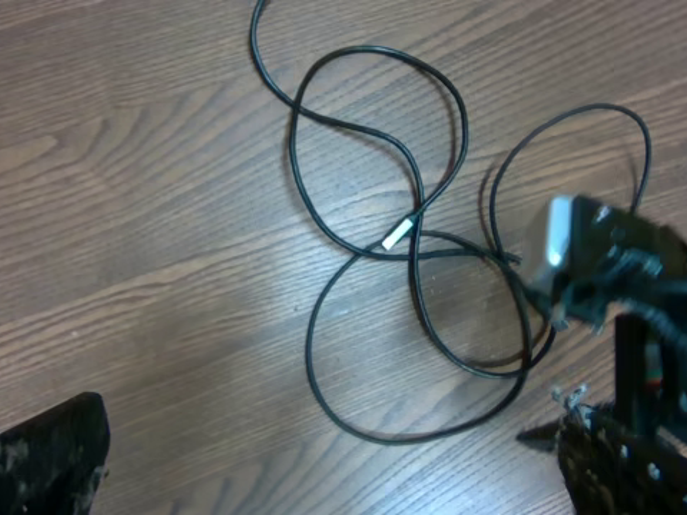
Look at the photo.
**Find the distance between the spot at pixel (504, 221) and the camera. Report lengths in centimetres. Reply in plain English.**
Approximately 39 centimetres.

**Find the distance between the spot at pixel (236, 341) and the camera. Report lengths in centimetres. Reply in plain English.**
Approximately 35 centimetres.

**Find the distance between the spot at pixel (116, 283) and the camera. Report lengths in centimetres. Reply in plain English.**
Approximately 34 centimetres.

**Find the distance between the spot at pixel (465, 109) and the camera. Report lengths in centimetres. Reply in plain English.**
Approximately 39 centimetres.

